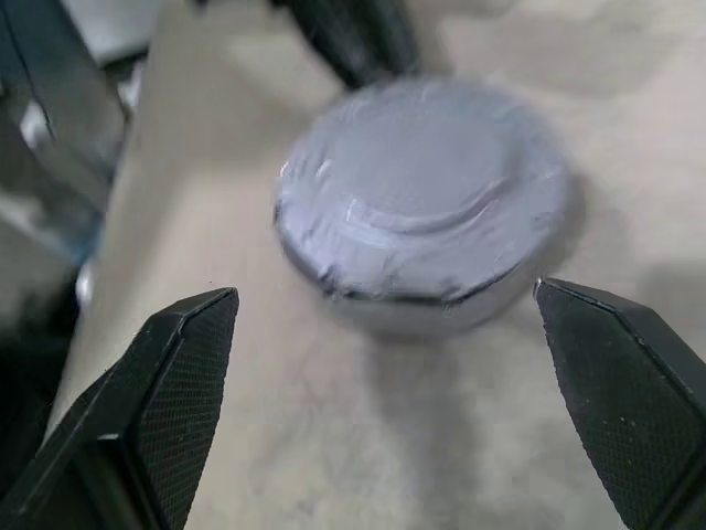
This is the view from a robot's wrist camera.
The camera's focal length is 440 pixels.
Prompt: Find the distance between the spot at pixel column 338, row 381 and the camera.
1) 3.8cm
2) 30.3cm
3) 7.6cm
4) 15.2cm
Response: 4

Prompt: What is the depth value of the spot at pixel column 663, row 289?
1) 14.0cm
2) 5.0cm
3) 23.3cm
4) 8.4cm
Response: 1

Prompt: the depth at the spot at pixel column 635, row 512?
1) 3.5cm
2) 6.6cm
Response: 2

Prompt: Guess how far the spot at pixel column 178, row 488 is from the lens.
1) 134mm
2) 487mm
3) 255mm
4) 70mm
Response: 4

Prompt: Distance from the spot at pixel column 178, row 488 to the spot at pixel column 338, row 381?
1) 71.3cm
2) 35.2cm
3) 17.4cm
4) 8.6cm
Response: 4

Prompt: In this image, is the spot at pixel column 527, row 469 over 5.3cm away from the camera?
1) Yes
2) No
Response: 1

